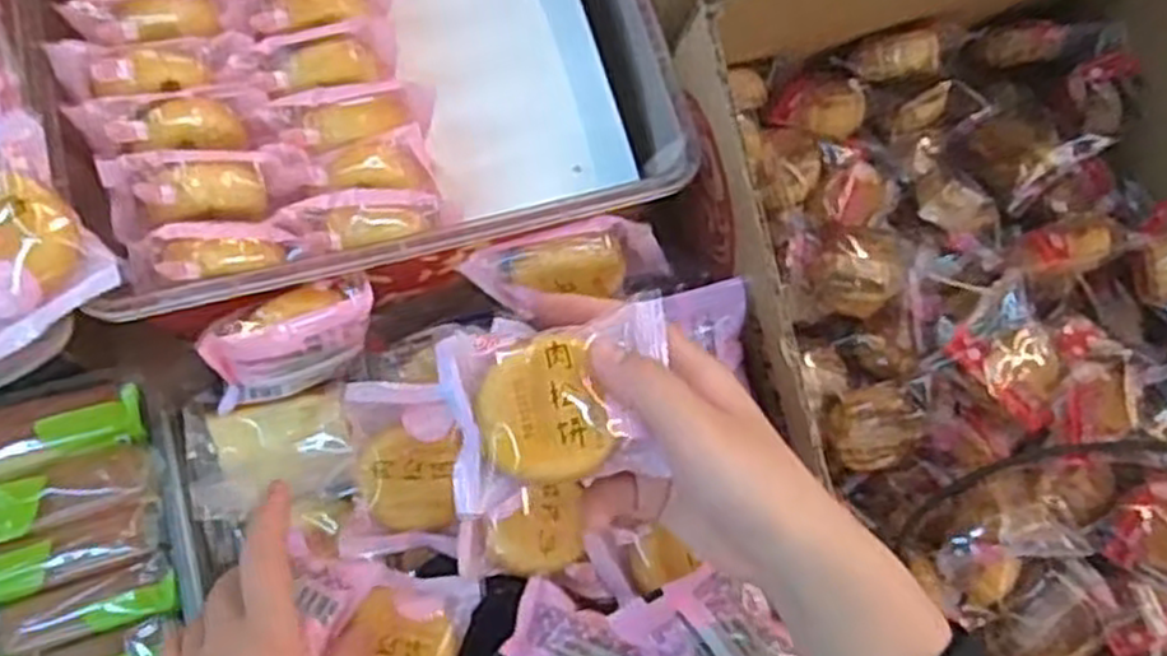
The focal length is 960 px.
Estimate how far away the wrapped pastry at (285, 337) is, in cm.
46.2
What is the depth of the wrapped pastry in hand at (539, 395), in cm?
36.3
